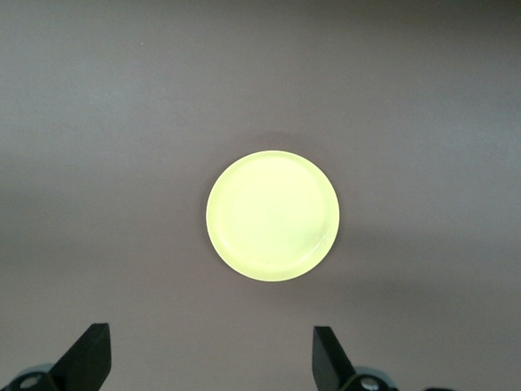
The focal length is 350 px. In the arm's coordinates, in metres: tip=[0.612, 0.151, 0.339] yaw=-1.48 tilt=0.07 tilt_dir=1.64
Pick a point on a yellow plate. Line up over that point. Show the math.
Yellow plate: at (272, 216)
Spot straight below the gripper: (244, 223)
Error right in the image ≈ 0.041 m
Error up in the image ≈ 0.008 m
Image right, in the arm's axes = (cos(yaw), sin(yaw)) = (cos(-1.48), sin(-1.48)) = (0.091, -0.996)
Image up, in the arm's axes = (-sin(yaw), cos(yaw)) = (0.996, 0.091)
Move = error right × image right + error up × image up = 0.041 × (0.091, -0.996) + 0.008 × (0.996, 0.091) = (0.012, -0.040) m
Target = tip + move = (0.612, 0.151) + (0.012, -0.040) = (0.624, 0.111) m
Distance to move = √(0.012² + (-0.040)²) = 0.042 m
Already lined up (within 0.02 m)? 0.042 ≥ 0.02, so no
